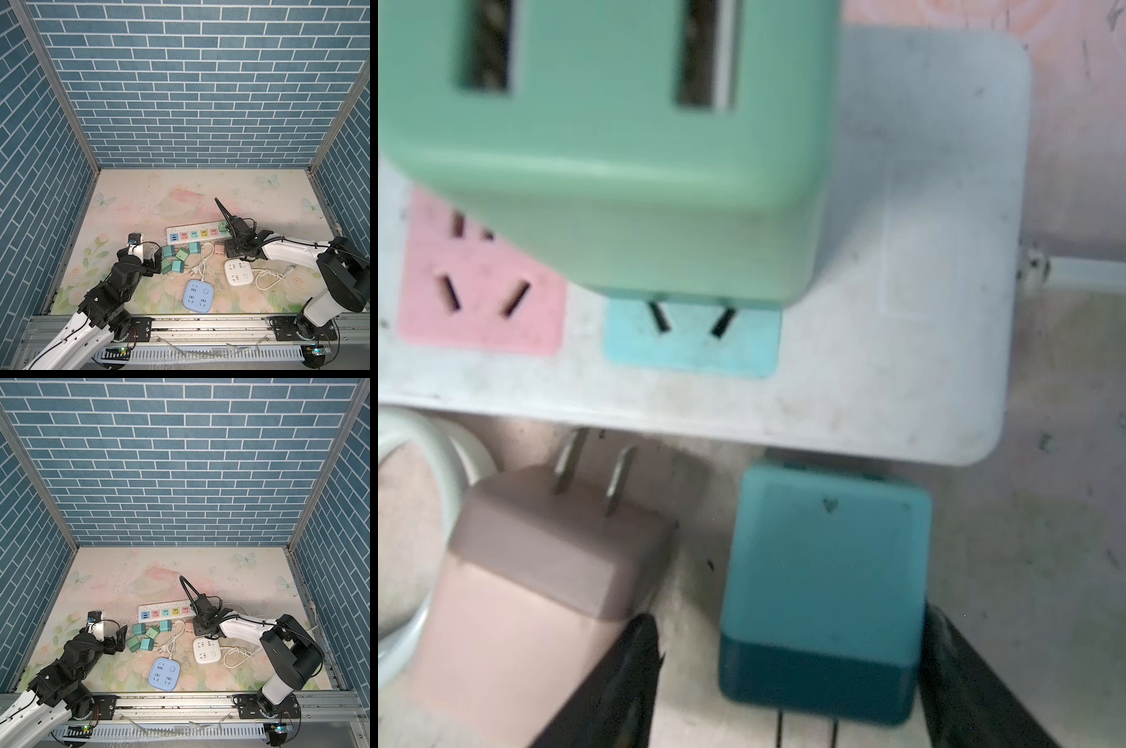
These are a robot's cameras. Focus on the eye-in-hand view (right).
(1) From the hand camera, give the teal plug at (x=823, y=583)'s vertical offset from the gripper centerline. (in centimetres) Tell me briefly.
Solution: Looks like 1.8 centimeters up.
(2) To line the hand up with the green plug at (x=613, y=162), how far left or right, and how far up or down? (in centimetres) Tell me briefly.
Solution: 1.3 centimeters left and 8.8 centimeters up, roughly.
(3) So if I just push forward from here, do I pass within 2 centimeters of the pink plug at (x=536, y=569)?
Solution: Nope
